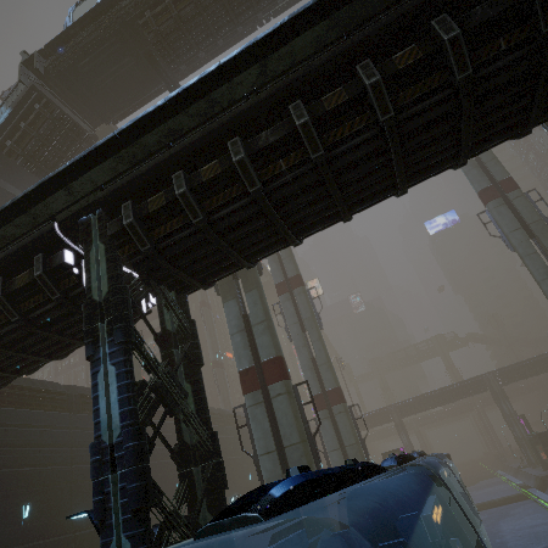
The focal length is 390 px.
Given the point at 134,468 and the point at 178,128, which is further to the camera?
the point at 178,128

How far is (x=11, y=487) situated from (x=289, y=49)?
20.4m

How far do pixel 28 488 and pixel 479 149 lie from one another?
22179mm

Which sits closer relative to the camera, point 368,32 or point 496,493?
point 368,32

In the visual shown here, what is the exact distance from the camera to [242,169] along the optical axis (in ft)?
24.8

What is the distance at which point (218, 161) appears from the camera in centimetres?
787

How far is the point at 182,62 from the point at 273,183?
772 inches

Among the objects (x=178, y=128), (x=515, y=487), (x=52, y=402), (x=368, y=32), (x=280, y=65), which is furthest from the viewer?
(x=515, y=487)

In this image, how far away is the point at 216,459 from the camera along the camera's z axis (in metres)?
8.70

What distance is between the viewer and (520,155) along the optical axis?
250 ft

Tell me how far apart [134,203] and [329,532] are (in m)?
12.9

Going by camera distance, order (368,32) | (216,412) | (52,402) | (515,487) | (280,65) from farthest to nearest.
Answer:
(515,487)
(216,412)
(52,402)
(280,65)
(368,32)

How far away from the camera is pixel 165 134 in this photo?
8.32 m

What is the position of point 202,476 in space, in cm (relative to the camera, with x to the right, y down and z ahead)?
(-163, 463, 855)

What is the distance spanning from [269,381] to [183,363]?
23.6 feet

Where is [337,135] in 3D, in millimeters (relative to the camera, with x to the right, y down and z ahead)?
(1150, -2498, 7324)

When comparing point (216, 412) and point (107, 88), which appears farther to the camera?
point (216, 412)

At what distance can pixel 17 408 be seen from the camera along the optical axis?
18905 millimetres

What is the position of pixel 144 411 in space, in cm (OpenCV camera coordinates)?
(-288, 304, 835)

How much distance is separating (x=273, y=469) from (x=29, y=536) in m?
11.8

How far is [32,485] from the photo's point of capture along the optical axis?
17.4 meters

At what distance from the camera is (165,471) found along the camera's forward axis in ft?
84.8

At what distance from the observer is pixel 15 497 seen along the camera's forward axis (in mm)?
16690
